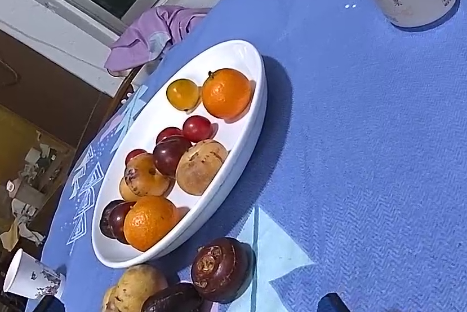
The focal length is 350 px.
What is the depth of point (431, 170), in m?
0.14
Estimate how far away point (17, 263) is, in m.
0.49
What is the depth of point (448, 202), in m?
0.13
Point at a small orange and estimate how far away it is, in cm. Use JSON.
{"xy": [226, 88], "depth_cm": 28.4}
